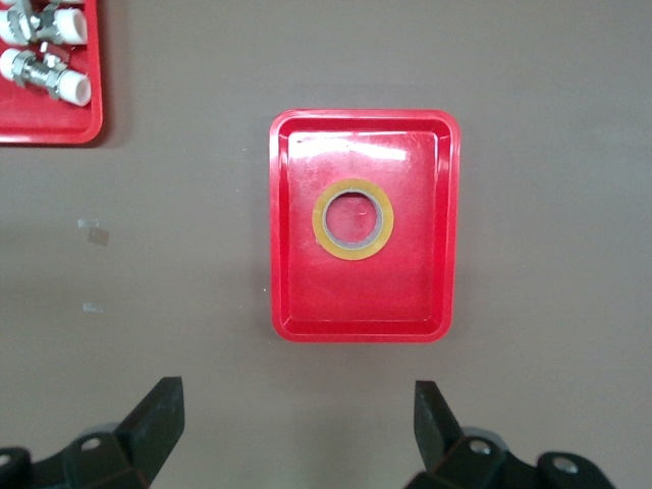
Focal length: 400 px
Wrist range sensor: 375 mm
Please tell me the depth of the spot at pixel column 174, row 335 as seen from the camera.
60.5 centimetres.
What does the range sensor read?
The wrist range sensor reads 375 mm.
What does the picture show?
A view from above of a grey surface with two red trays, one holding a yellow ring-shaped roll and the other metal fittings with white ends, and black gripper fingers at the bottom edge.
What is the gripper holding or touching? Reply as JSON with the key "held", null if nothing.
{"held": null}
Which one's further back, the spot at pixel column 19, row 465 or the tape at pixel column 354, row 249?
The tape at pixel column 354, row 249.
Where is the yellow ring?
In a red tray
